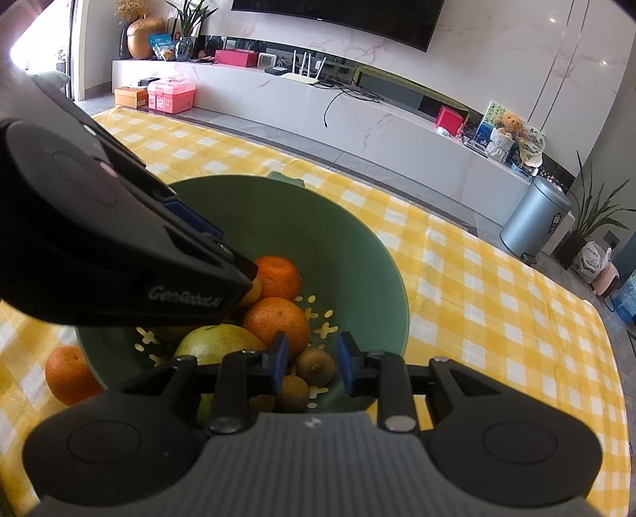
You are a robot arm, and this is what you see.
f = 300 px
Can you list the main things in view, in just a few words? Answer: Gripper, bowl, fruit, checked tablecloth, TV, bin, plants
Quick one: depth of the spot at (256, 96)? Reply in plain English. Answer: Estimated at 148.9 cm.
I want to know how far the brown fruit at (315, 365) is from the camera. Reply in plain English. Answer: Roughly 18.6 cm from the viewpoint.
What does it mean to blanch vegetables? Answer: Boil briefly, then cool in ice water
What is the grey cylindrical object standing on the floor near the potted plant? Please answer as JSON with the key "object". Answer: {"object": "trash can"}
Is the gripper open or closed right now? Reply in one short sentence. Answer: The gripper is open, with a gap between its fingers.
